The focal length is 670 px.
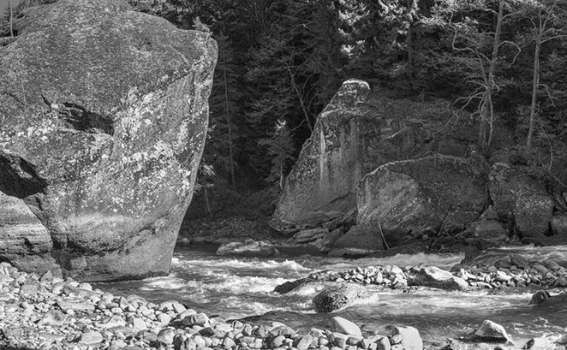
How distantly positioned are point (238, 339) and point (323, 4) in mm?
25732

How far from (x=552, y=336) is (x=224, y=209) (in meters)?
26.1

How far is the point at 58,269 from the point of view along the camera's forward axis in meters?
13.3

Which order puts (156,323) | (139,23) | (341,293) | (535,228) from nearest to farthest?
(156,323), (341,293), (139,23), (535,228)

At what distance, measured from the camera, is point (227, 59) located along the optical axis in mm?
35552

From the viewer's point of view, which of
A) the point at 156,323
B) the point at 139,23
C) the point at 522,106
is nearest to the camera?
the point at 156,323

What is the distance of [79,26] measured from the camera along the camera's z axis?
14.0 metres

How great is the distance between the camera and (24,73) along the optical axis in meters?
12.9

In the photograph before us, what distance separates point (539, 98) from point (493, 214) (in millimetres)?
8321

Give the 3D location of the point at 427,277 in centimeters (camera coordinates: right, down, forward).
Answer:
(313, 222, 1461)

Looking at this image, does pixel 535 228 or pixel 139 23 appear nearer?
pixel 139 23

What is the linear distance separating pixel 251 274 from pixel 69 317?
29.5ft

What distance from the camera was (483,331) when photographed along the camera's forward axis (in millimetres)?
9458

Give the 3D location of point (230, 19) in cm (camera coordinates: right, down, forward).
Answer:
(-306, -905, 3829)

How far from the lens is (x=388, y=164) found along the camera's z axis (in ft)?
77.1

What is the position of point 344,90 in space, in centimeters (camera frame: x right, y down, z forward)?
(255, -355, 2769)

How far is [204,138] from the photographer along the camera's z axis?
14781 millimetres

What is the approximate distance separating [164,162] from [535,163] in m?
15.5

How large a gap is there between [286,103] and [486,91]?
1160cm

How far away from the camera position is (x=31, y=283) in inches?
414

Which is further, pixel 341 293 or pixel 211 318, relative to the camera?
pixel 341 293

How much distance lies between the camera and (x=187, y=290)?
13.5 metres

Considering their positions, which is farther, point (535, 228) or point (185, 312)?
point (535, 228)
